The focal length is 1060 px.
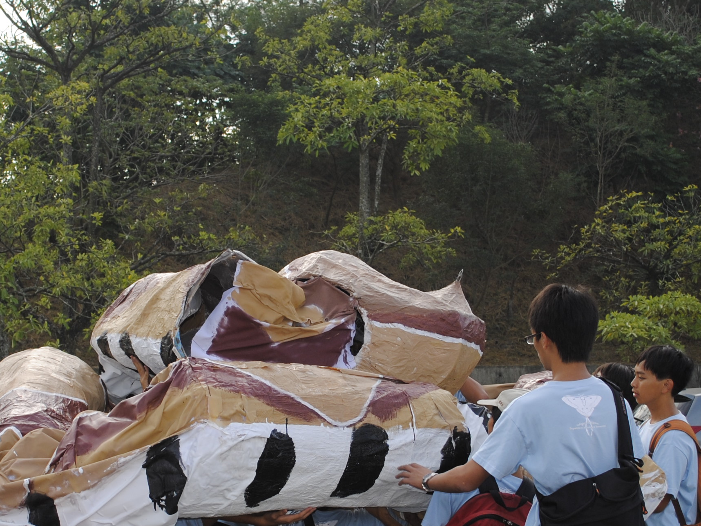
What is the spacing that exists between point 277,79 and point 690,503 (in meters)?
19.9

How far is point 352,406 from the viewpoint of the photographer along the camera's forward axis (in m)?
3.87

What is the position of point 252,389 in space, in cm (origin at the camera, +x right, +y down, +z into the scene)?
(-35, 45, 371)

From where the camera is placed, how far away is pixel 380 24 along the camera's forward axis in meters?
20.9

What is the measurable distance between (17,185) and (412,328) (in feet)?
36.4

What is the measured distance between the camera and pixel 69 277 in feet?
46.2

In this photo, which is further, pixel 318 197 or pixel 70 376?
pixel 318 197

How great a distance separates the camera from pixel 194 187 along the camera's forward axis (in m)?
24.4

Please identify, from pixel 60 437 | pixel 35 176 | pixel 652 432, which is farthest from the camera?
pixel 35 176

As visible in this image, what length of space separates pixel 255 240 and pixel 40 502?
1658cm

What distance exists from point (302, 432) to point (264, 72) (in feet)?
77.8

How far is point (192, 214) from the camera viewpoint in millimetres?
19392

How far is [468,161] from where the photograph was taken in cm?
2374

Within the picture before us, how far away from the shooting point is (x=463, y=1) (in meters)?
26.2

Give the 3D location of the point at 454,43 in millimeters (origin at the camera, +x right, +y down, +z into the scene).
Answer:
(2427, -5154, 25401)

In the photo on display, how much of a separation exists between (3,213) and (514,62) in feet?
51.5

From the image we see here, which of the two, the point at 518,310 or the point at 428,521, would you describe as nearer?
the point at 428,521

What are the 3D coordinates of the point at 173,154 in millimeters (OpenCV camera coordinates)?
(-3157, -1926, 18784)

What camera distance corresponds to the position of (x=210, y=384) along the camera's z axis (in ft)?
12.0

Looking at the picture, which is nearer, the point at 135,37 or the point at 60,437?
the point at 60,437

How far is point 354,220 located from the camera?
20.2 m

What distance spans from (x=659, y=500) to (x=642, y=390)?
21.1 inches

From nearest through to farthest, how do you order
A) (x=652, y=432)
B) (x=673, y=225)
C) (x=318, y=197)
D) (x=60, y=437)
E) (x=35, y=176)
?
(x=60, y=437) < (x=652, y=432) < (x=35, y=176) < (x=673, y=225) < (x=318, y=197)
